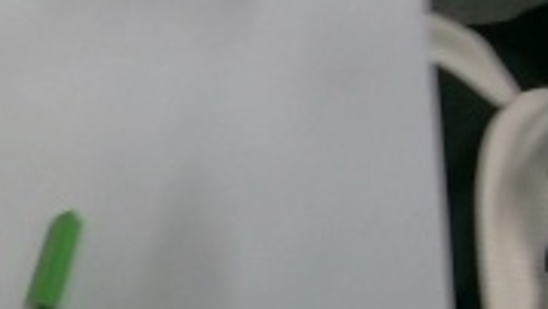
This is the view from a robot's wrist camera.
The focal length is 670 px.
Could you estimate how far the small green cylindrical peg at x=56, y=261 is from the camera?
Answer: 6.2 inches.
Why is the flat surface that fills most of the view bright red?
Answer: It isn't red; the surface is a pale grey or white.
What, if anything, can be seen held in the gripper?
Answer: Nothing visible
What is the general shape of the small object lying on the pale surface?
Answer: Long and thin
